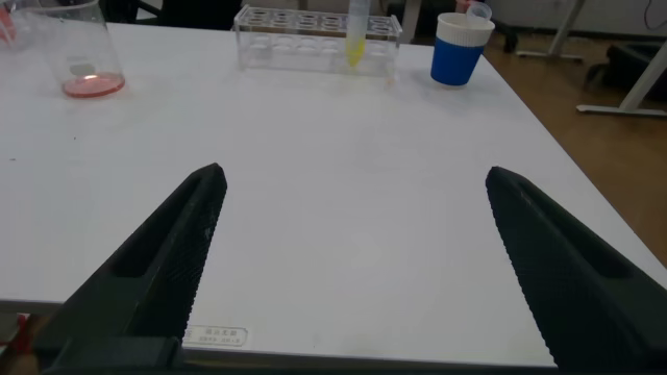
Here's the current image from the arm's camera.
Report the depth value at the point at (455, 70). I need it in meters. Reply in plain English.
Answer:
Measured from the camera, the point at (455, 70) is 0.496 m away.
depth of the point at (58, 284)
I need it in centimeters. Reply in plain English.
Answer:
From the viewpoint of this photo, the point at (58, 284) is 24.0 cm away.
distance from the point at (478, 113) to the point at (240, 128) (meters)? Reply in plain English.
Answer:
A string stretched from the point at (478, 113) to the point at (240, 128) would measure 0.320 m.
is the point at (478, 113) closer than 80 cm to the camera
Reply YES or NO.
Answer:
YES
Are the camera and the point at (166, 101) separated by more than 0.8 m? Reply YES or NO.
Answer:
NO
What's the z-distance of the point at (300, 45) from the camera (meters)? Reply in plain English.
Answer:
The camera is separated from the point at (300, 45) by 0.517 m.
